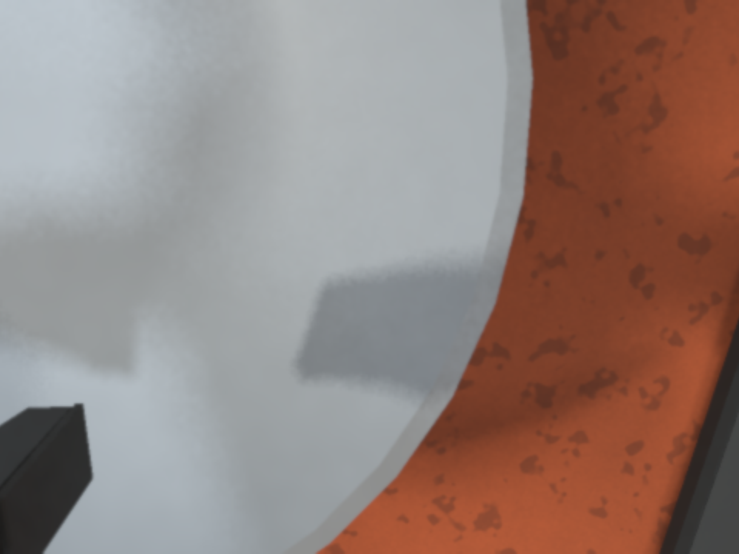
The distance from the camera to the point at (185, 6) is 4.8 inches.
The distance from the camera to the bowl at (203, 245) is 5.2 inches.
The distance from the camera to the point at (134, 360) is 5.4 inches.
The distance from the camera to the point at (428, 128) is 4.2 inches.
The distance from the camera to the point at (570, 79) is 5.0 inches.
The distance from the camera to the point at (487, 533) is 6.0 inches.
